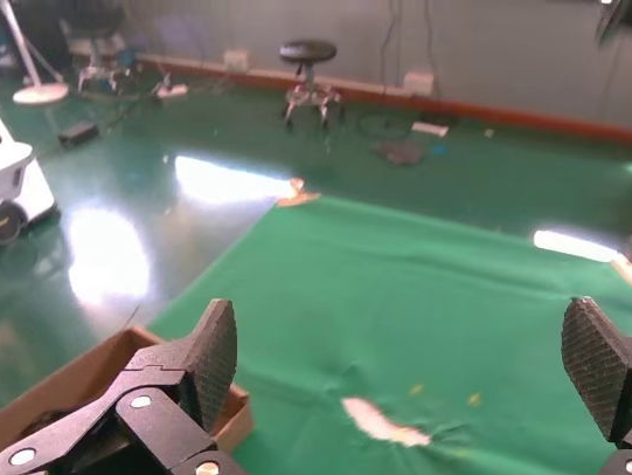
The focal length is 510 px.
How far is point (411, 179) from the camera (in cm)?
254.7
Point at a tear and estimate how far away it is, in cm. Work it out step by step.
Location: (366, 414)
Endpoints: (342, 403), (415, 445)
Apparent size = sqrt((415 - 342)**2 + (445 - 403)**2) = 84 px
True size ~ 8.9 cm
Depth = focal length * true size / apparent size = 510 * 8.9 / 84 = 54.0 cm
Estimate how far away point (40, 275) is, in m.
1.938
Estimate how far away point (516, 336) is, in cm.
62.8
